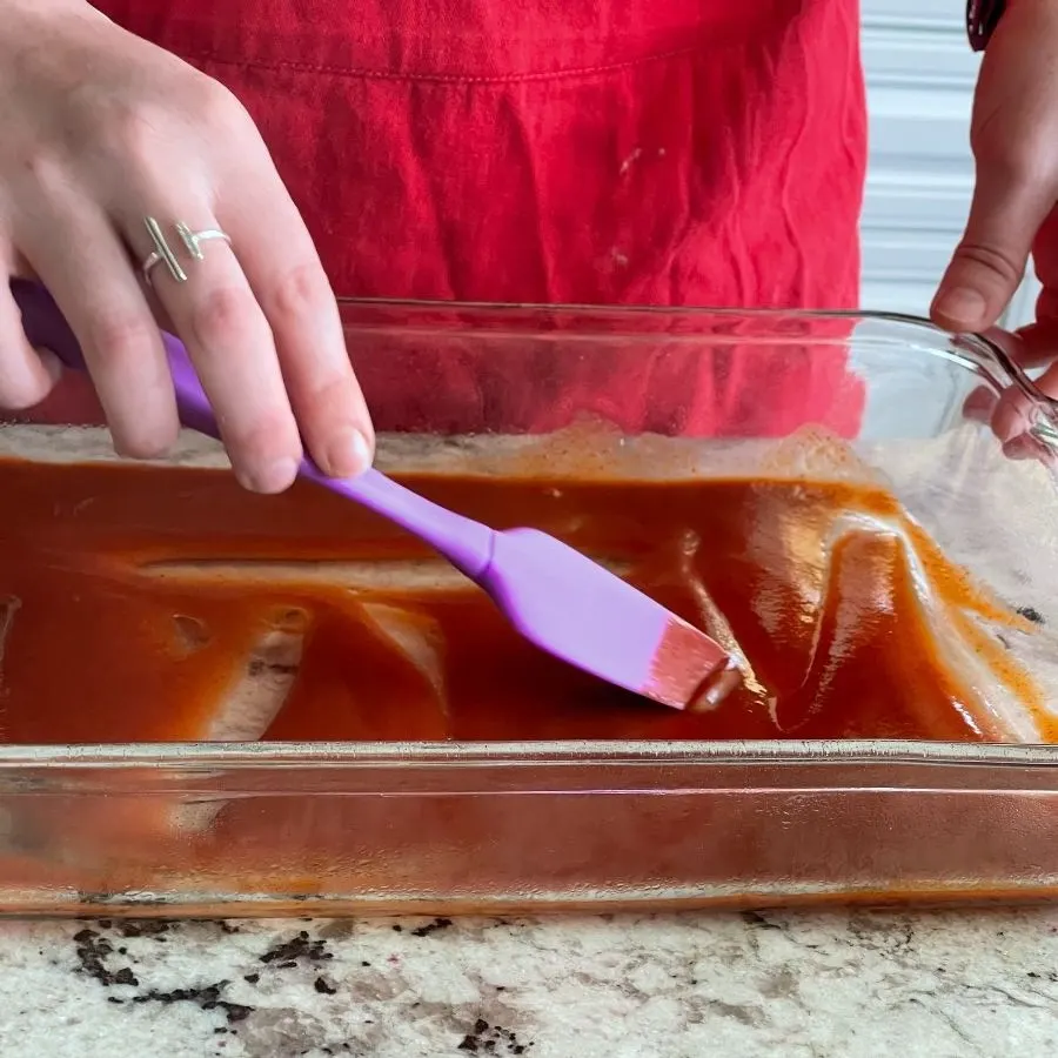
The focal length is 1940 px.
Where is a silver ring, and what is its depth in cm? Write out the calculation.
Location: (168, 252)
Opposite edges: (140, 266), (226, 233)
Size in the image = √((226 − 140)² + (266 − 233)²) = 92 px
True size ≈ 1.8 cm
Depth = focal length × true size / size in the image = 1940 × 1.8 / 92 = 38.0 cm
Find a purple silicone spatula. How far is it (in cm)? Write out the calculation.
Location: (488, 556)
Opposite edges: (12, 286), (735, 685)
Size in the image = √((735 − 12)² + (685 − 286)²) = 826 px
True size ≈ 19.9 cm
Depth = focal length × true size / size in the image = 1940 × 19.9 / 826 = 46.7 cm
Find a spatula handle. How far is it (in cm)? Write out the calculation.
Location: (201, 417)
Opposite edges: (11, 287), (490, 558)
Size in the image = √((490 − 11)² + (558 − 287)²) = 550 px
True size ≈ 12.8 cm
Depth = focal length × true size / size in the image = 1940 × 12.8 / 550 = 45.1 cm
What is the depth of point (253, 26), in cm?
52.9
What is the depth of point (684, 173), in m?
0.578
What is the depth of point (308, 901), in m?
0.407
